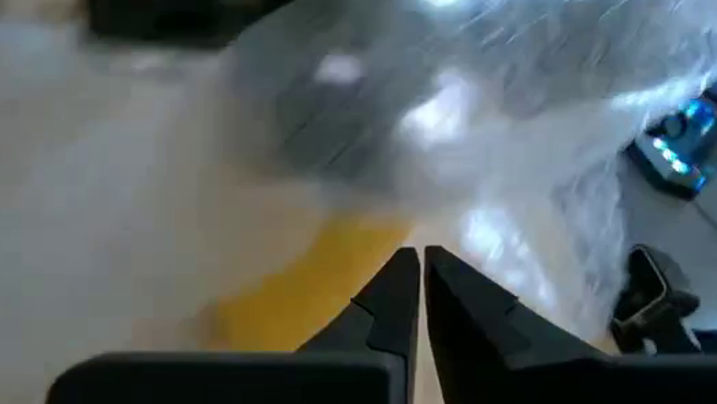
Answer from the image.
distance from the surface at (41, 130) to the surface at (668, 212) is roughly 2.572 metres
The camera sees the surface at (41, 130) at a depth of 0.273 metres.
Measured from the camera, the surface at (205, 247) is 0.244 metres away.
